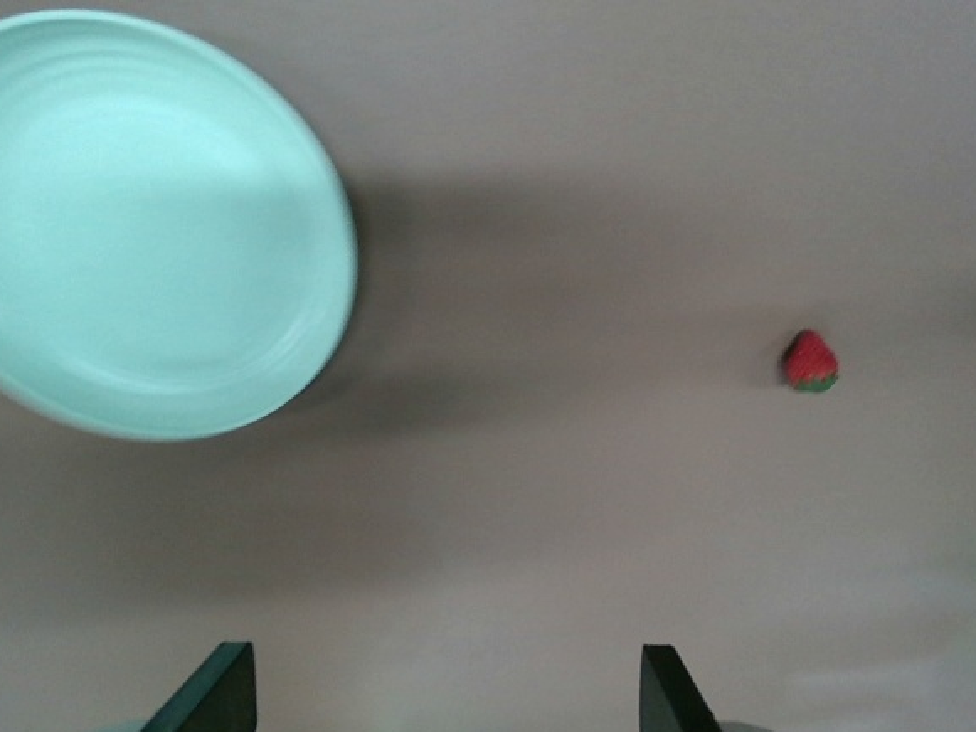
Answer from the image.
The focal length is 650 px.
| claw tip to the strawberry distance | 33.1 centimetres. |
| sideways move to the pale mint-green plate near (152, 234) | 15.9 centimetres to the left. |
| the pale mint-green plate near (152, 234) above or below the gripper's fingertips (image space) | Above. |
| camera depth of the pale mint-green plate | 32.2 centimetres. |
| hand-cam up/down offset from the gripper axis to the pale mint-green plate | 13.6 centimetres up. |
